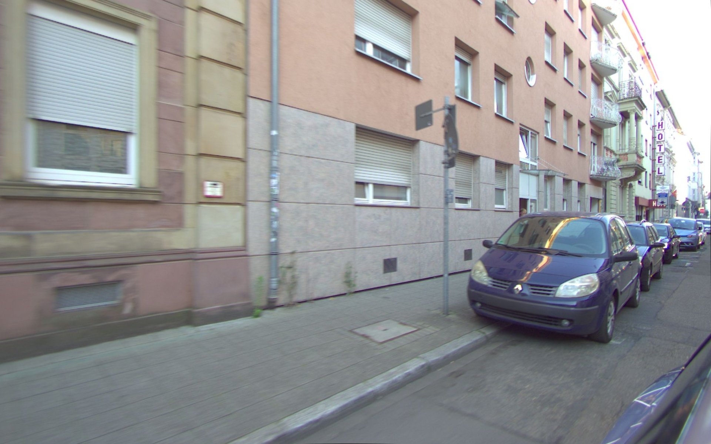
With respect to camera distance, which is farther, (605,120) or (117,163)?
(605,120)

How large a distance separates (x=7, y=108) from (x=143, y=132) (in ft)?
3.88

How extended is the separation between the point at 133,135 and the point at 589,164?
19319 millimetres

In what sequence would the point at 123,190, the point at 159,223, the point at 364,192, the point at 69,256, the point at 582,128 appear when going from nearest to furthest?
the point at 69,256, the point at 123,190, the point at 159,223, the point at 364,192, the point at 582,128

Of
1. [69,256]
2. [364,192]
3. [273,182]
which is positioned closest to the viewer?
[69,256]

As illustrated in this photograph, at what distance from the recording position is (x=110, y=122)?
14.0ft

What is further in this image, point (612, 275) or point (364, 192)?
point (364, 192)

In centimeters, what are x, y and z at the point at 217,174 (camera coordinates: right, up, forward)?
(-176, 55, 486)

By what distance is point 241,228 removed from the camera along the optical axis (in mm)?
5088

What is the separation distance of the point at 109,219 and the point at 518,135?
44.9ft

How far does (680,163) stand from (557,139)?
160ft

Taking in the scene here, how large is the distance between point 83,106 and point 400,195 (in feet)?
18.7

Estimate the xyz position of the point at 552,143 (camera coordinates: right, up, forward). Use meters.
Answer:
(7.71, 2.73, 14.03)

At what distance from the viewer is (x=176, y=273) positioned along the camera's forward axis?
14.9 feet

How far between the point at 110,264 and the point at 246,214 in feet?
5.76

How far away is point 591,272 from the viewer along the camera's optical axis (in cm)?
438

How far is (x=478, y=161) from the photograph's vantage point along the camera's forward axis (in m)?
10.1

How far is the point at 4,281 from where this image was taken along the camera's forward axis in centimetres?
344

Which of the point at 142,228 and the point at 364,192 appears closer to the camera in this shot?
the point at 142,228

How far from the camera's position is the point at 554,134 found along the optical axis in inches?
573

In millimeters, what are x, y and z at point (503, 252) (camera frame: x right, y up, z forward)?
(2169, -479, 5229)

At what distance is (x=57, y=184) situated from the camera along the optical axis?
3779 millimetres

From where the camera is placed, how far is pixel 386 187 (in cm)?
778
